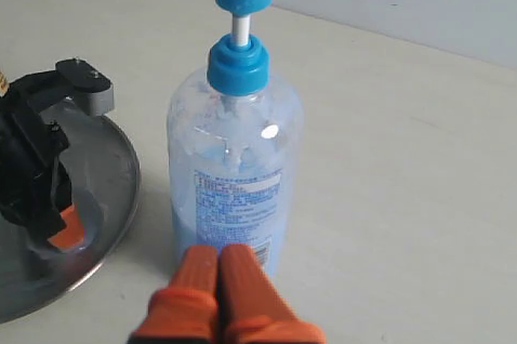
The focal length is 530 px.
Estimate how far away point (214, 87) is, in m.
0.30
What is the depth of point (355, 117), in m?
0.58
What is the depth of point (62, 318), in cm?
41.8
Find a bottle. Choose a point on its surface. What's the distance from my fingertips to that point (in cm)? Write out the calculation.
Where the fingertips would meet: at (218, 288), depth ≈ 12.0 cm
Bottle: at (236, 118), depth ≈ 30.7 cm
Ahead = object depth - fingertip depth = 30.7 - 12.0 = 18.7 cm
Right of the fingertips ≈ 1.3 cm
Down from the fingertips ≈ -4.5 cm
Distance = √(ahead² + right² + down²) = √(18.7² + 1.3² + (-4.5)²) = 19.3 cm
